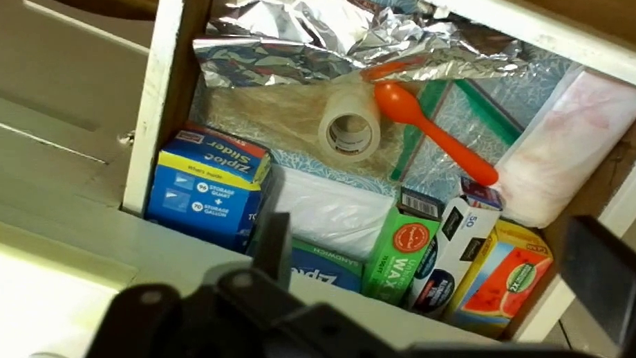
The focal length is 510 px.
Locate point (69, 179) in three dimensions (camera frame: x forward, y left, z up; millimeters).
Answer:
(507, 246, -1)

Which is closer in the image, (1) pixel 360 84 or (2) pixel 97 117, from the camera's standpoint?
(1) pixel 360 84

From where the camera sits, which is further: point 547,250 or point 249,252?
point 249,252

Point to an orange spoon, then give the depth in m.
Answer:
(435, 133), 0.487 m

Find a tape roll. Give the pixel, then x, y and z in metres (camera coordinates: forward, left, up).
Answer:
(349,125), at (0.494, -0.031, 0.052)

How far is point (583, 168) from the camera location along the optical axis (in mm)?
458

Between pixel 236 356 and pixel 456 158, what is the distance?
0.410 metres

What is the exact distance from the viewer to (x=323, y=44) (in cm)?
46.1

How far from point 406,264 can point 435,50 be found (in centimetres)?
21.0

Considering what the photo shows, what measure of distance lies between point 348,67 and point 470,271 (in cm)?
23.1

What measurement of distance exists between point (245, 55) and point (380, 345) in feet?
1.332

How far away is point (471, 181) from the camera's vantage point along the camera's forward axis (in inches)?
19.64

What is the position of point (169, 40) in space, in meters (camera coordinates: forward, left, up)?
(0.425, 0.123, 0.115)

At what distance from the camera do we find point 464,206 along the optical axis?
0.475 meters

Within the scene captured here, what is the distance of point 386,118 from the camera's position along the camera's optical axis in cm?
49.2

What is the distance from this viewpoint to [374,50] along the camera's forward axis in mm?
450

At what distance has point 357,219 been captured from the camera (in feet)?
1.763

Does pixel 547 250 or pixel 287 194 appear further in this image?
pixel 287 194

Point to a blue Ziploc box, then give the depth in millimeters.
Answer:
[203, 189], 491 millimeters

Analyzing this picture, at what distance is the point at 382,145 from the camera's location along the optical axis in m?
0.508
